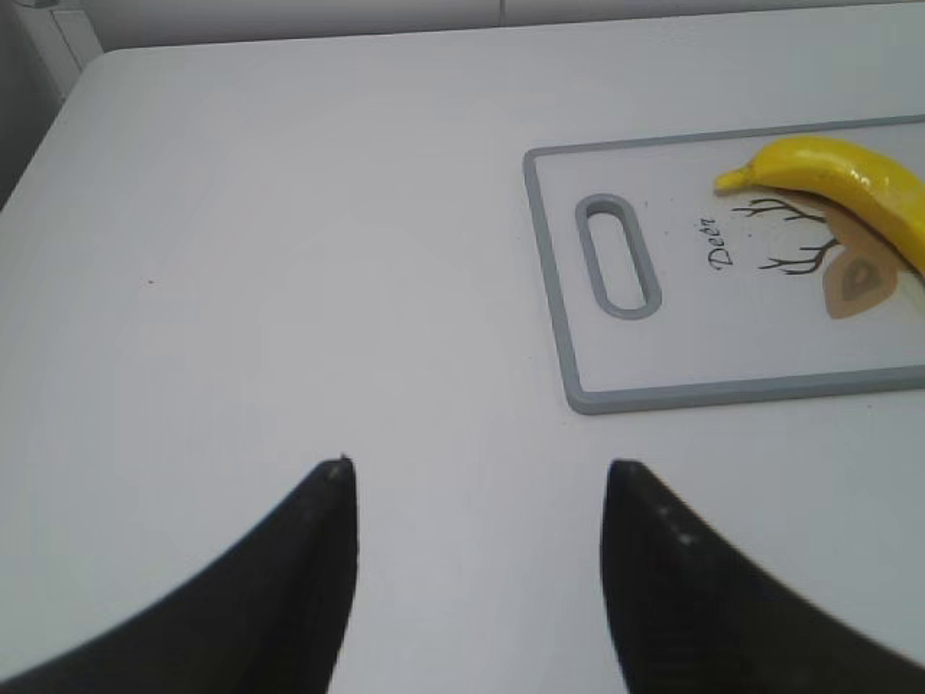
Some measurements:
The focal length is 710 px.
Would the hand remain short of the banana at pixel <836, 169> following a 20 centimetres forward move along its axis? Yes.
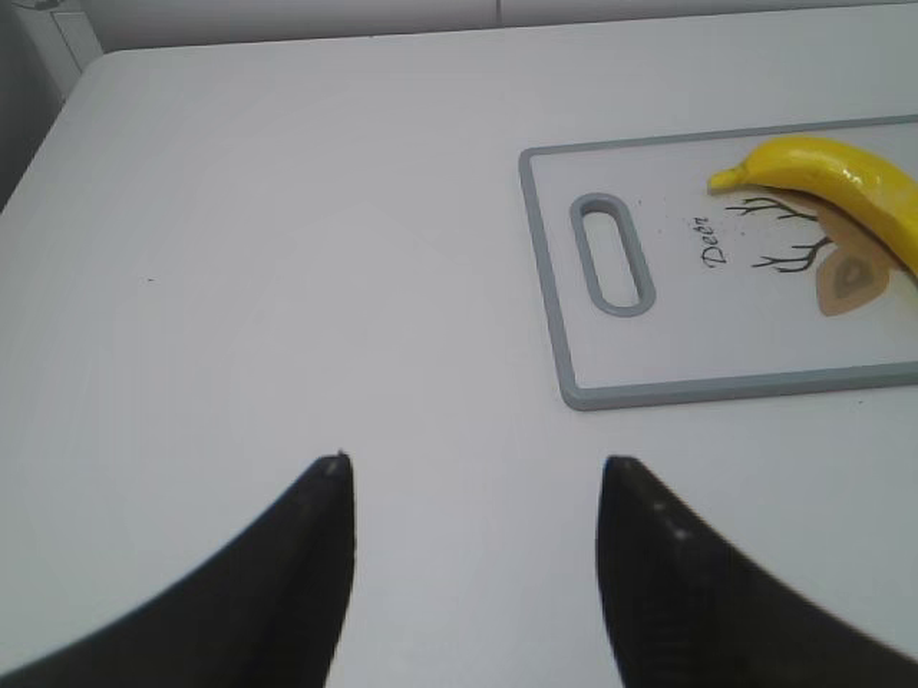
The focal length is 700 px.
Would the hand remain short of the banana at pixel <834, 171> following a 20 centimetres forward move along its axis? Yes.
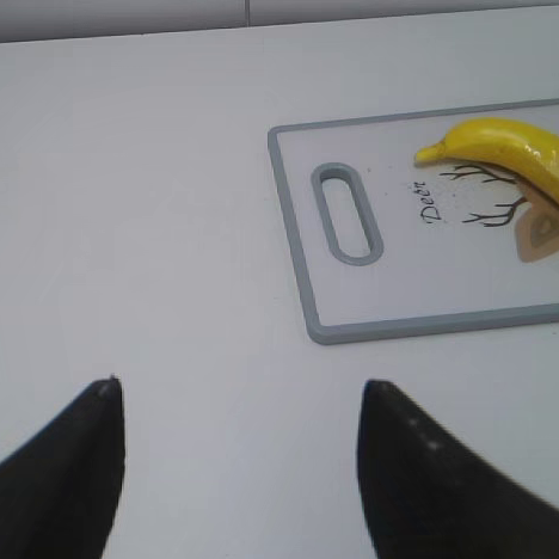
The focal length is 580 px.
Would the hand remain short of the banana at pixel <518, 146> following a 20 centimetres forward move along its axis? Yes.
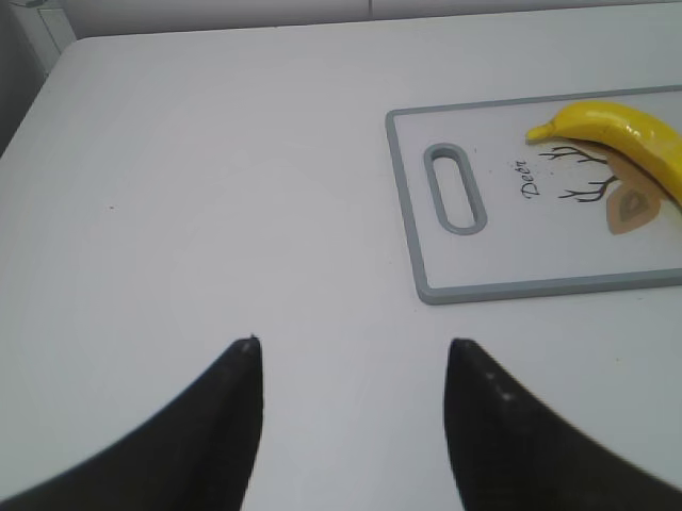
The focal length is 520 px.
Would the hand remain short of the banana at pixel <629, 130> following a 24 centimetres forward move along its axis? Yes.
